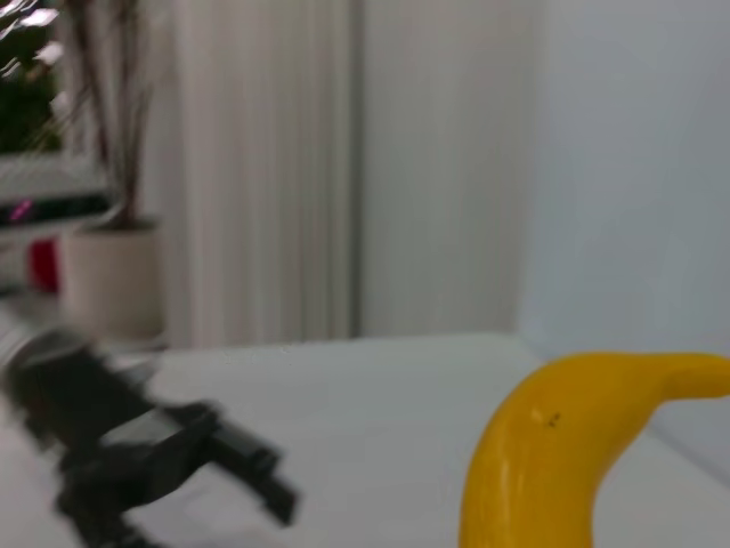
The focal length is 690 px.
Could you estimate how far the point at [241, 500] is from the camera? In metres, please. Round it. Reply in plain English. It's about 0.5 meters away.
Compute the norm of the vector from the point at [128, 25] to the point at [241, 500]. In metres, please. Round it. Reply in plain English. They're about 1.8 meters apart.
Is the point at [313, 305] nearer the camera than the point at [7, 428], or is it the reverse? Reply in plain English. The closer one is the point at [7, 428].
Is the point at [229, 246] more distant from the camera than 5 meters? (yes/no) no
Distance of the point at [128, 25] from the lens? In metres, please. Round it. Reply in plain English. Estimated at 1.9 meters.
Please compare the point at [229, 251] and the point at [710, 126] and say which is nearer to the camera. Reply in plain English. Looks like the point at [710, 126].
